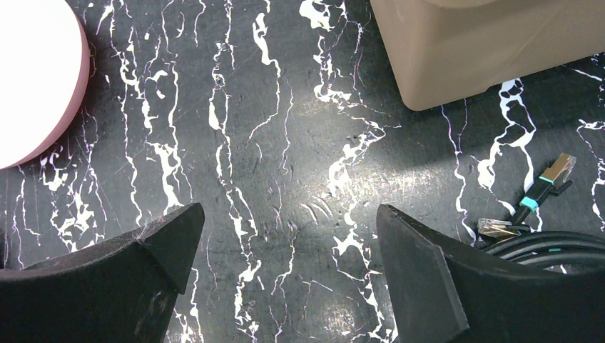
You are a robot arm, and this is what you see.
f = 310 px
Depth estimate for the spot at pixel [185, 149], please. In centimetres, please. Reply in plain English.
Close to 28.1 cm.
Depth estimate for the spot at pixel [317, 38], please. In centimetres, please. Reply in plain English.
Close to 26.7 cm.
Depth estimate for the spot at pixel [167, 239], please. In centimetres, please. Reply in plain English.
Close to 11.0 cm.
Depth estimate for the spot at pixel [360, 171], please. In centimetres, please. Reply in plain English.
Close to 24.1 cm.
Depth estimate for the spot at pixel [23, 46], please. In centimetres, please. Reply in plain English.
Close to 33.5 cm.
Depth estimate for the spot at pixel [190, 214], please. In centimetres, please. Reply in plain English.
Close to 13.6 cm.
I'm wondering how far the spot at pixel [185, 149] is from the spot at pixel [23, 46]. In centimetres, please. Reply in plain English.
That's roughly 23.8 cm.
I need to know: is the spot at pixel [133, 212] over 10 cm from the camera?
Yes.
